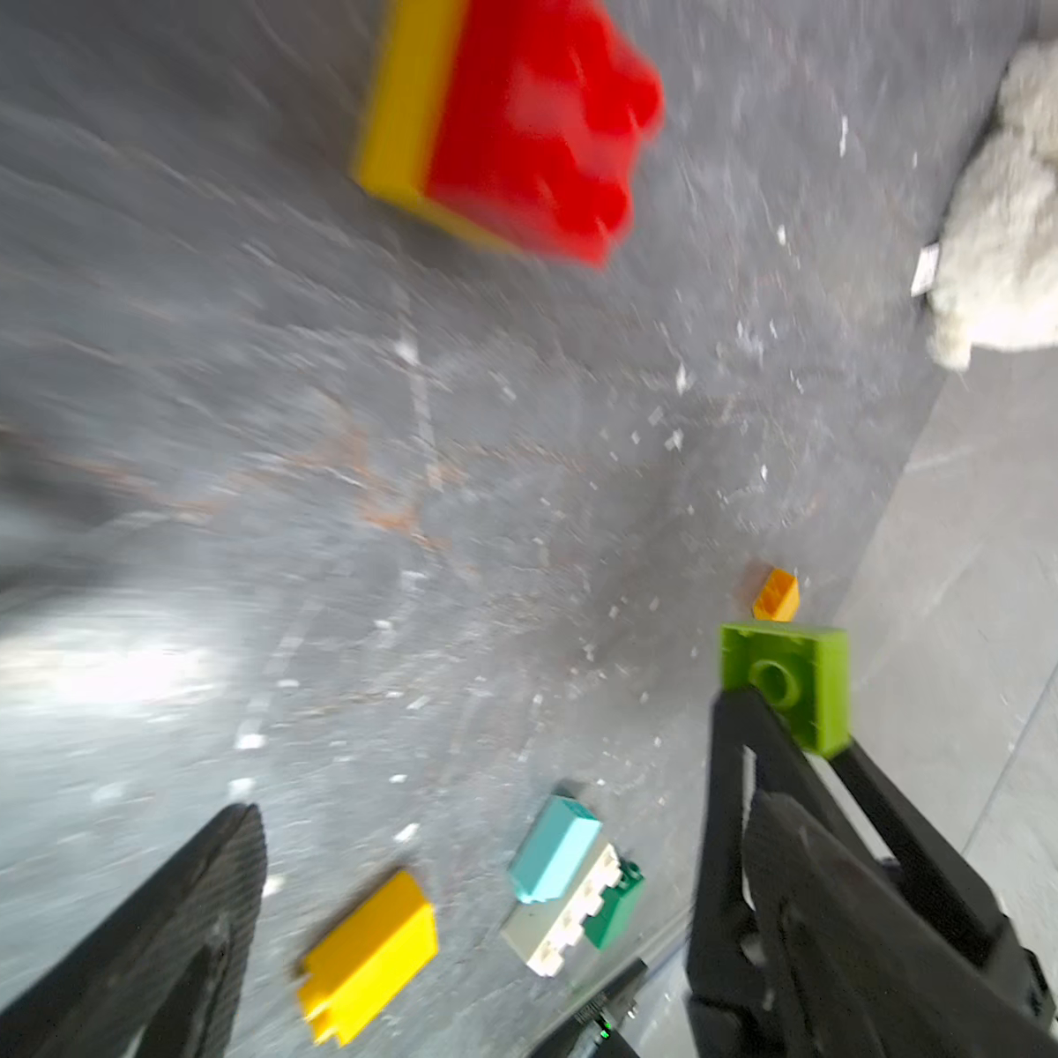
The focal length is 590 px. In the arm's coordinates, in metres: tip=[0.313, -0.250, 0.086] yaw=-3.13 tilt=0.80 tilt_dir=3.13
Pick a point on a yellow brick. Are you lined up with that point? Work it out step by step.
Yellow brick: at (370, 957)
Going straight down, the gripper lands at: (292, 633)
Gap right in the image ≈ -0.001 m
Gap up in the image ≈ -0.113 m
Image right, in the arm's axes = (cos(yaw), sin(yaw)) = (cos(-3.13), sin(-3.13)) = (-1.000, -0.012)
Image up, in the arm's axes = (-sin(yaw), cos(yaw)) = (0.012, -1.000)
Move = gap right * image right + gap up * image up = -0.001 * (-1.000, -0.012) + (-0.113) * (0.012, -1.000) = (0.000, 0.113) m
New position = tip + move = (0.313, -0.250) + (0.000, 0.113) = (0.313, -0.137) m
Distance to move = sqrt(0.000^2 + 0.113^2) = 0.113 m
Lined up (within 0.02 m)? 0.113 >= 0.02, so no
